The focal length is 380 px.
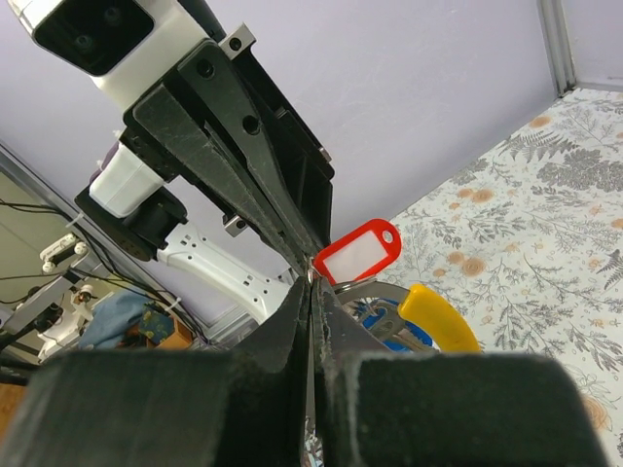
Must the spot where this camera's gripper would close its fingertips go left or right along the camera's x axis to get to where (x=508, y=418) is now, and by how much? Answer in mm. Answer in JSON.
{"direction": "right", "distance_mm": 16}

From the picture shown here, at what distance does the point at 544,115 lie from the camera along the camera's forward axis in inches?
31.90

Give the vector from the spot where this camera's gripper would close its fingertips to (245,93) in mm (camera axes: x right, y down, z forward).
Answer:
(-32, -86, 28)

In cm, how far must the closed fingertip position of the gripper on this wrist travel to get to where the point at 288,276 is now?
73.4

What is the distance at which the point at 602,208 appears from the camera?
0.573 meters

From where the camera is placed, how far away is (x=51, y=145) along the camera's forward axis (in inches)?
25.35

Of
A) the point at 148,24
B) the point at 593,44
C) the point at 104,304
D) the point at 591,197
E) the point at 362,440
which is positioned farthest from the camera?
the point at 104,304

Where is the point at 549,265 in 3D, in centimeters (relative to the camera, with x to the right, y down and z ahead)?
(34.2, 4.0, 55.0)

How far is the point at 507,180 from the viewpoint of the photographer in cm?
72.5

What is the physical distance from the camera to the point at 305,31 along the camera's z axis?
0.686 meters

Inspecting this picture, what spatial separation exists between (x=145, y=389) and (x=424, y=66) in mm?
862

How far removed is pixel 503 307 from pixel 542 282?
0.066m

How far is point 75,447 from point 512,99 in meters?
1.017

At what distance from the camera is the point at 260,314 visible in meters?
0.533

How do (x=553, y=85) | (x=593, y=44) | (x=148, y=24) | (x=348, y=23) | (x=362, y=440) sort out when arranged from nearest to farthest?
(x=362, y=440)
(x=148, y=24)
(x=348, y=23)
(x=593, y=44)
(x=553, y=85)

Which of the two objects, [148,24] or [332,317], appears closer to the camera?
[332,317]

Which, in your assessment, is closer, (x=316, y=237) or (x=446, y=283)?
(x=316, y=237)

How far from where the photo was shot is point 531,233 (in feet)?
1.991

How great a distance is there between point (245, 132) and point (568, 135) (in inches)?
30.22

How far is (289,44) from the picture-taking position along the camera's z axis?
688mm

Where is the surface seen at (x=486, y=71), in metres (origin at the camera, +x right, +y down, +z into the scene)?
(0.370, -0.360, 0.817)

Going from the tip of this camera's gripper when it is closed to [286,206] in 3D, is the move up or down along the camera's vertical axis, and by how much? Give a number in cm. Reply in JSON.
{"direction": "up", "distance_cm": 3.3}

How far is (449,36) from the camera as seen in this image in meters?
0.762

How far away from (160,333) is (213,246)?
1.548 feet

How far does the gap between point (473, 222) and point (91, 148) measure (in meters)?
0.696

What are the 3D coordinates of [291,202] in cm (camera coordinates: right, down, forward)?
(-1.1, -1.6, 17.5)

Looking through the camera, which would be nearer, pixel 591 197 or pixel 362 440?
pixel 362 440
